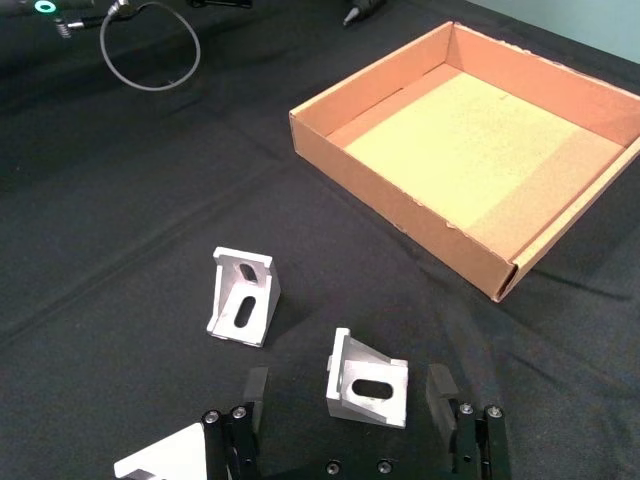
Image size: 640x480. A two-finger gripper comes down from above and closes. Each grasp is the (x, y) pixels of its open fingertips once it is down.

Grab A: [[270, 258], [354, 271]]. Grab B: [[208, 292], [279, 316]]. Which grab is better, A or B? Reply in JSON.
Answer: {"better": "B", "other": "slips"}

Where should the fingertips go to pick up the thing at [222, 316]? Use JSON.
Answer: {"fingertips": [[202, 295], [287, 314]]}

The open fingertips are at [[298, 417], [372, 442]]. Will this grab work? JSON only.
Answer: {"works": false, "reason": "slips"}

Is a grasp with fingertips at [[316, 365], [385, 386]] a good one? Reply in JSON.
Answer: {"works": true}

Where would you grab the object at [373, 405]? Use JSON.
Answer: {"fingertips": [[309, 373], [376, 384]]}

